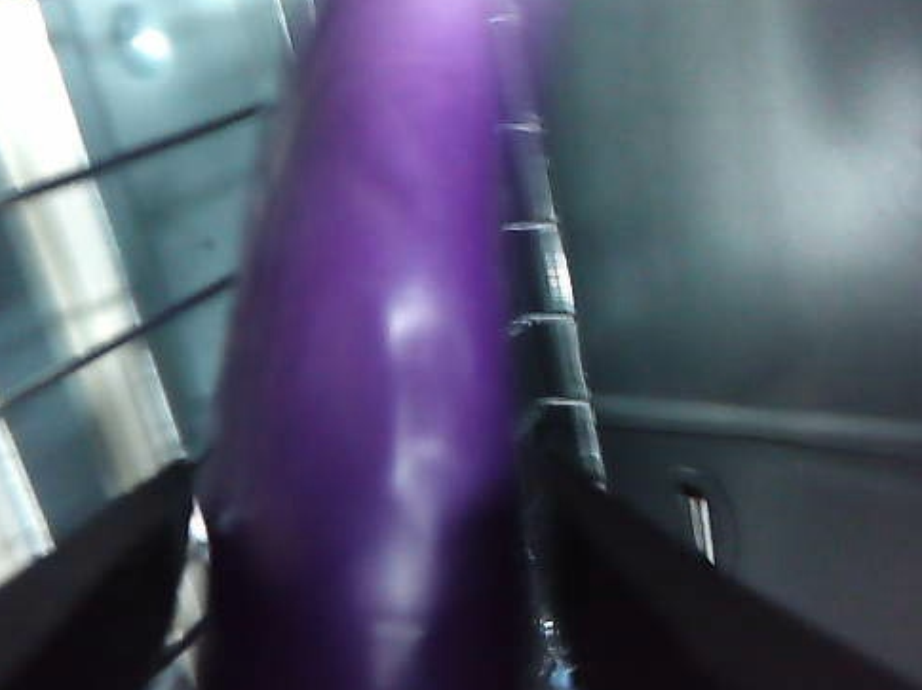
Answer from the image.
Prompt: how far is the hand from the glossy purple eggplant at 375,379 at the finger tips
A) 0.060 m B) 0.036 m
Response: B

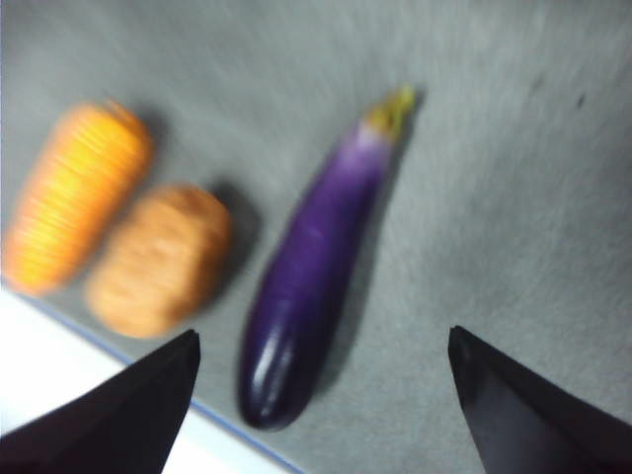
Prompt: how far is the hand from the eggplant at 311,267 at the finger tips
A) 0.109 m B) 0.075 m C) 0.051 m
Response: A

